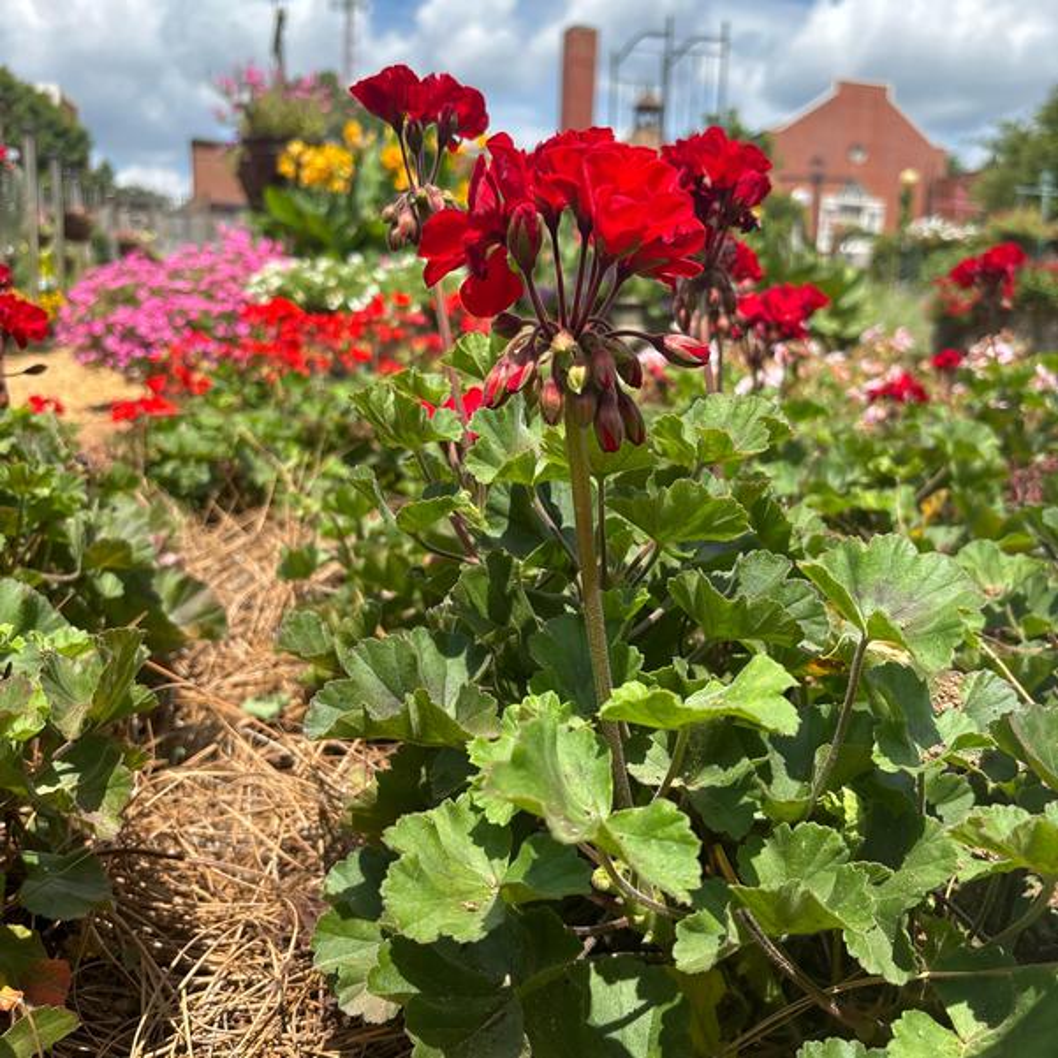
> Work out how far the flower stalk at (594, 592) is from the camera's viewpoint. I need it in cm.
69.5 centimetres.
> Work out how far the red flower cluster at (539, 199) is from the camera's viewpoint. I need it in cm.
65.5 centimetres.
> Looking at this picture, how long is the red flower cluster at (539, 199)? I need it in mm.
109 millimetres.
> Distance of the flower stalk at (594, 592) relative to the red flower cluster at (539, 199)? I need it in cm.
16.8 centimetres.
